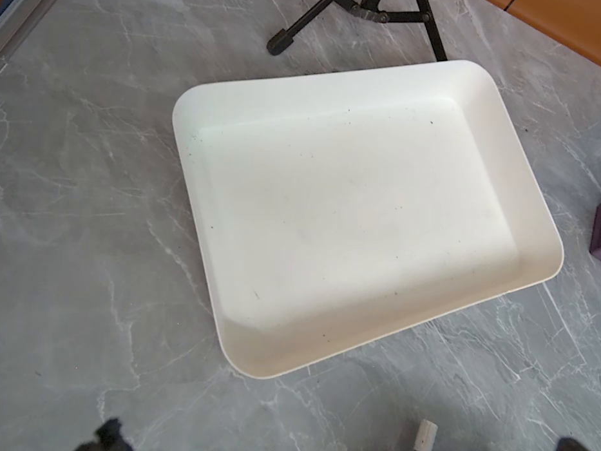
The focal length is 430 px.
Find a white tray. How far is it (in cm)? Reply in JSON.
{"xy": [372, 217], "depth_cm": 34.9}
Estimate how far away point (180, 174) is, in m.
0.317
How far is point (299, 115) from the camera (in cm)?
35.8
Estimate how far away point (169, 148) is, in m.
0.320
